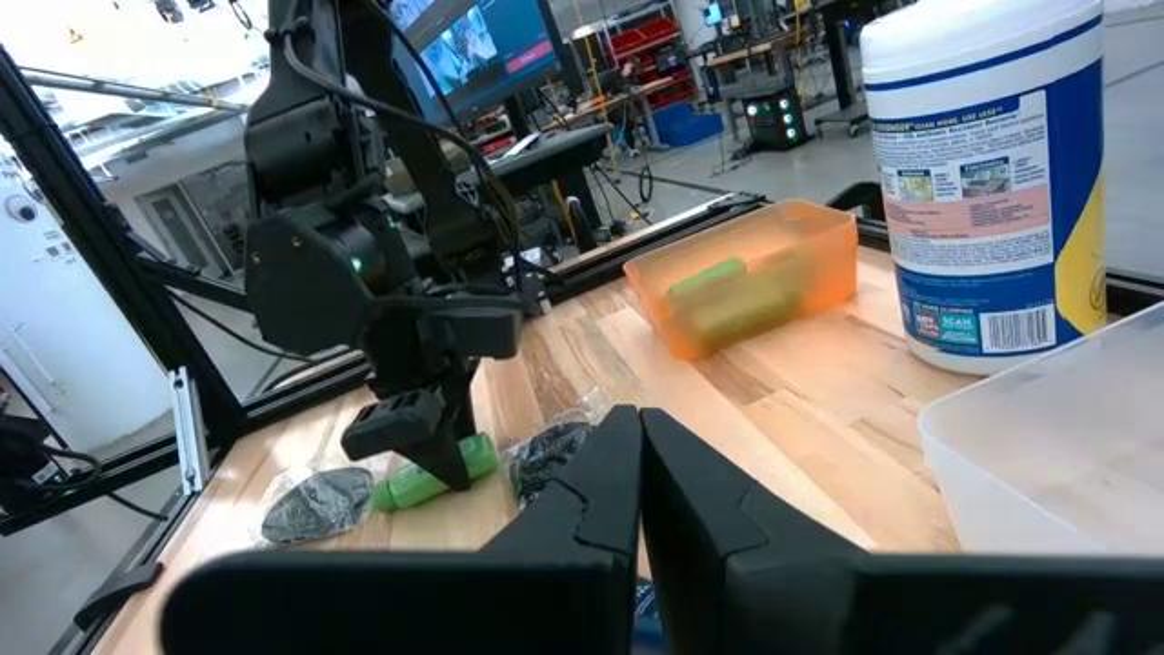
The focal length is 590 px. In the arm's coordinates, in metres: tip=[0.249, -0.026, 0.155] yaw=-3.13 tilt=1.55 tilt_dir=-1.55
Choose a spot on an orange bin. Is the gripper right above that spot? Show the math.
Orange bin: pixel (761, 272)
Spot straight below the gripper: below the image
Offset right in the image ~ 0.098 m
Offset up in the image ~ 0.365 m
Image right, in the arm's axes = (cos(yaw), sin(yaw)) = (cos(-3.13), sin(-3.13)) = (-1.000, -0.012)
Image up, in the arm's axes = (-sin(yaw), cos(yaw)) = (0.012, -1.000)
Move = offset right * image right + offset up * image up = 0.098 * (-1.000, -0.012) + 0.365 * (0.012, -1.000) = (-0.094, -0.366) m
Goal = tip + move = (0.249, -0.026) + (-0.094, -0.366) = (0.155, -0.392) m
Distance to move = sqrt((-0.094)**2 + (-0.366)**2) = 0.378 m
Lined up (within 0.02 m)? 0.378 >= 0.02, so no
